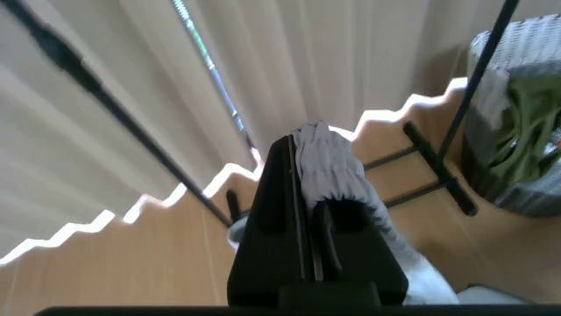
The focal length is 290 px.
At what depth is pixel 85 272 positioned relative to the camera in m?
1.079

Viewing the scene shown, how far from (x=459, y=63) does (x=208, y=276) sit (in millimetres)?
1131

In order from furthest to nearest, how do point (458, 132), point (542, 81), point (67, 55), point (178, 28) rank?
1. point (458, 132)
2. point (178, 28)
3. point (542, 81)
4. point (67, 55)

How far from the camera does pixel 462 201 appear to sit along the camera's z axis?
895 millimetres

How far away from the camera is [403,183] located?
3.252ft

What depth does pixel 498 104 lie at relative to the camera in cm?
64.4

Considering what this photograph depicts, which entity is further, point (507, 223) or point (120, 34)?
point (507, 223)

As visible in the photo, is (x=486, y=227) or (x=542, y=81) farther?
(x=486, y=227)

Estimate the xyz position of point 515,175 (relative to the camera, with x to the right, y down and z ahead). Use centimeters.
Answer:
(52.3, 4.2, 61.6)

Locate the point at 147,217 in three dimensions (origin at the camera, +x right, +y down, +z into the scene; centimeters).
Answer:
(-51.4, 24.5, 114.7)

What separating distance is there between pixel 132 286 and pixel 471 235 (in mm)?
1129

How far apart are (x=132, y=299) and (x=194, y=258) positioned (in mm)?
250

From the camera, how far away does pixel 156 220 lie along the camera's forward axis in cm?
113.0

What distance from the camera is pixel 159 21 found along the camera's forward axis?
64.1cm

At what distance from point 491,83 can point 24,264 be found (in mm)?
1706

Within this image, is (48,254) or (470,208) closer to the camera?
(470,208)

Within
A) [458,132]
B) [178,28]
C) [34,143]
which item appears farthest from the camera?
[458,132]

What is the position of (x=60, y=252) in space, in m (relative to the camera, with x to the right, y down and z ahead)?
(-0.871, 0.390, 1.151)

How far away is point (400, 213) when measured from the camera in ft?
3.072

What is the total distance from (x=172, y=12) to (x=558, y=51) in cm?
94.0

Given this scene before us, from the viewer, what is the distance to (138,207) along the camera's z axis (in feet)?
3.865

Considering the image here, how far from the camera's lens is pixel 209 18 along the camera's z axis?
2.169 ft

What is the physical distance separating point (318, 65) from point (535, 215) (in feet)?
2.517
